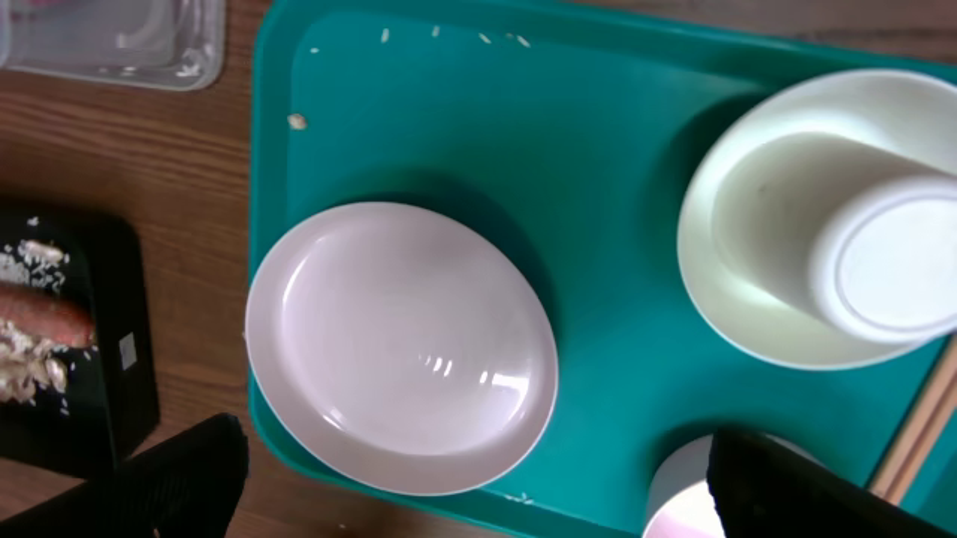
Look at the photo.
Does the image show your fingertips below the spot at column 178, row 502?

no

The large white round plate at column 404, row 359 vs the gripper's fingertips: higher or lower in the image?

higher

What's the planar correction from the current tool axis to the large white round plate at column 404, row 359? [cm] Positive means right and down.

(-4.6, 10.6)

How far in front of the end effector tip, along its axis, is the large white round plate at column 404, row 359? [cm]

17.1

